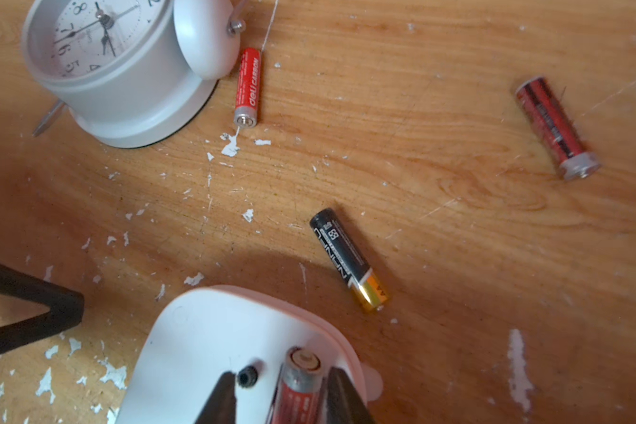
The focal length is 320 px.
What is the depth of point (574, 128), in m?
0.143
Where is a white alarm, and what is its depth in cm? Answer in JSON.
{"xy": [128, 77], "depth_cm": 17.1}
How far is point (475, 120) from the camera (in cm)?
16.6
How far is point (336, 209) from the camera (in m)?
0.170
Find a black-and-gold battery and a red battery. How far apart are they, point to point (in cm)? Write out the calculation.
Black-and-gold battery: pixel (355, 271), depth: about 14.4 cm
Red battery: pixel (577, 162), depth: about 13.9 cm
Gap across the image: about 10.5 cm
Depth gap = 14.4 - 13.9 = 0.5 cm
Straight-line distance = sqrt(gap across the image^2 + depth gap^2) = sqrt(10.5^2 + 0.5^2) = 10.5 cm
